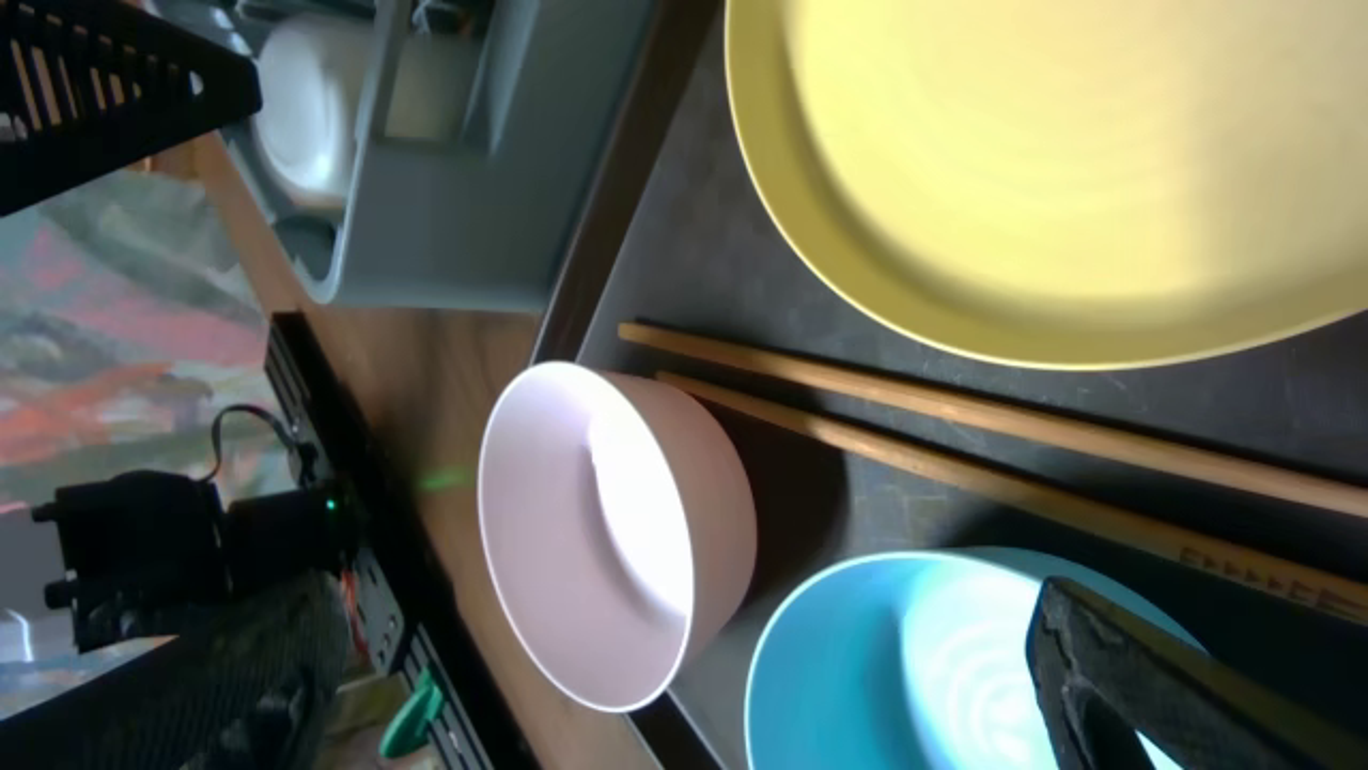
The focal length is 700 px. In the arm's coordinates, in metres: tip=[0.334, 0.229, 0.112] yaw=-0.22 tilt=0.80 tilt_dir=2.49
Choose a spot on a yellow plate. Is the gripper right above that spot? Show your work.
Yellow plate: at (1061, 172)
Where the gripper would land: (990, 476)
Offset right in the picture ≈ 0.012 m
Offset up in the picture ≈ 0.075 m
Picture right, in the arm's axes = (cos(yaw), sin(yaw)) = (cos(-0.22), sin(-0.22)) = (0.976, -0.218)
Picture up, in the arm's axes = (-sin(yaw), cos(yaw)) = (0.218, 0.976)
Move = offset right * picture right + offset up * picture up = 0.012 * (0.976, -0.218) + 0.075 * (0.218, 0.976) = (0.028, 0.071) m
Goal = tip + move = (0.334, 0.229) + (0.028, 0.071) = (0.362, 0.300) m
Length of the move = sqrt(0.028^2 + 0.071^2) = 0.076 m
Lined up (within 0.02 m)? 0.076 >= 0.02, so no
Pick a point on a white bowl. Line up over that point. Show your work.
White bowl: at (614, 488)
Where the gripper would land: (990, 476)
Offset right in the picture ≈ -0.150 m
Offset up in the picture ≈ -0.034 m
Picture right, in the arm's axes = (cos(yaw), sin(yaw)) = (cos(-0.22), sin(-0.22)) = (0.976, -0.218)
Picture up, in the arm's axes = (-sin(yaw), cos(yaw)) = (0.218, 0.976)
Move = offset right * picture right + offset up * picture up = -0.150 * (0.976, -0.218) + (-0.034) * (0.218, 0.976) = (-0.154, 0.000) m
Goal = tip + move = (0.334, 0.229) + (-0.154, 0.000) = (0.180, 0.229) m
Length of the move = sqrt((-0.154)^2 + 0.000^2) = 0.154 m
Lined up to begin with (within 0.02 m)? 0.154 >= 0.02, so no
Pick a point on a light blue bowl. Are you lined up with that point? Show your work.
Light blue bowl: at (890, 685)
Where the gripper would land: (990, 476)
Offset right in the picture ≈ -0.024 m
Offset up in the picture ≈ -0.068 m
Picture right, in the arm's axes = (cos(yaw), sin(yaw)) = (cos(-0.22), sin(-0.22)) = (0.976, -0.218)
Picture up, in the arm's axes = (-sin(yaw), cos(yaw)) = (0.218, 0.976)
Move = offset right * picture right + offset up * picture up = -0.024 * (0.976, -0.218) + (-0.068) * (0.218, 0.976) = (-0.038, -0.061) m
Goal = tip + move = (0.334, 0.229) + (-0.038, -0.061) = (0.296, 0.168) m
Length of the move = sqrt((-0.038)^2 + (-0.061)^2) = 0.072 m
Lined up (within 0.02 m)? 0.072 >= 0.02, so no
